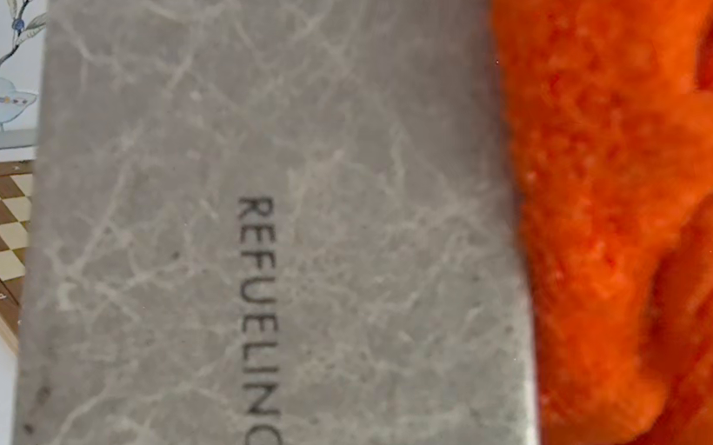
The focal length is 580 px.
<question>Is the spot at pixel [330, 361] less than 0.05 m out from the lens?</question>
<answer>No.</answer>
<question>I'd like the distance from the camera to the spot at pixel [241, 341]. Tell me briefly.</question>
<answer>Estimated at 0.069 m.</answer>
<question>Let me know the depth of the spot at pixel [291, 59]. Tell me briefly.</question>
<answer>Around 0.082 m.</answer>
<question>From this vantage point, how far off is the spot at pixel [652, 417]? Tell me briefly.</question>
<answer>Depth: 0.075 m.</answer>
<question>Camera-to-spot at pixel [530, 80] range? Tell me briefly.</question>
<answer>Close to 0.077 m.</answer>
